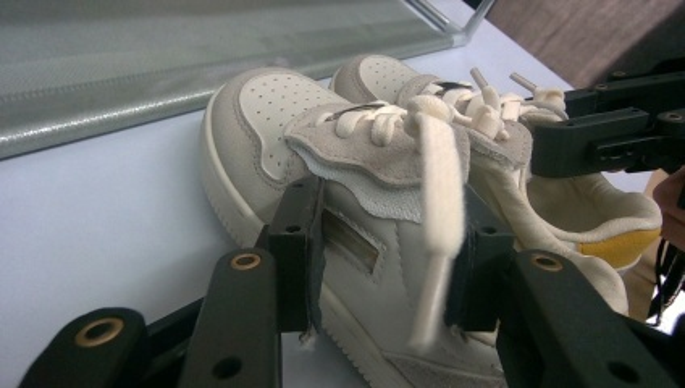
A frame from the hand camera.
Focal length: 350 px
Can you estimate how far the spot at (x=343, y=81) is from the spot at (x=144, y=265)? (in centimetres) Round it. Answer: roughly 12 cm
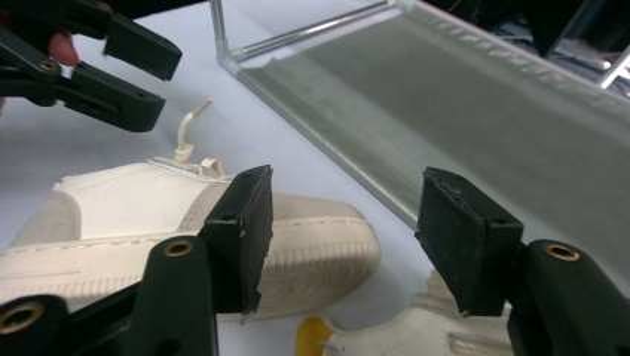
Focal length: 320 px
Can you estimate how far the spot at (x=609, y=260) is from the spot at (x=543, y=111)? (in centimetres) Round it. Answer: roughly 15 cm
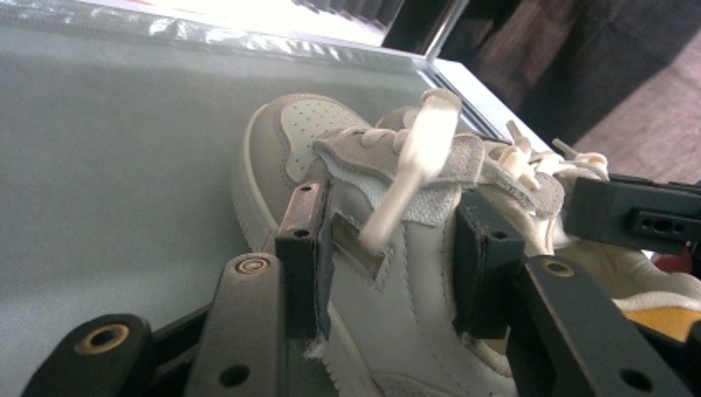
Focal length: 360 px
Can you estimate how far the spot at (x=296, y=209) is from the spot at (x=40, y=151)? (in centimetres) Round it. Answer: roughly 13 cm
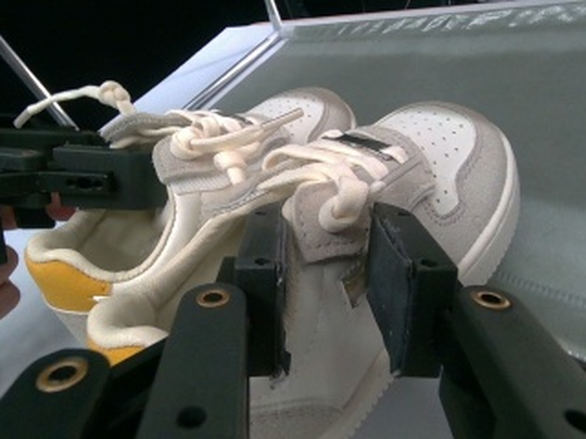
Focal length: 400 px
Can you estimate how far the spot at (x=451, y=392) is from the spot at (x=28, y=322)? (in centimetres) Round it. Answer: roughly 29 cm
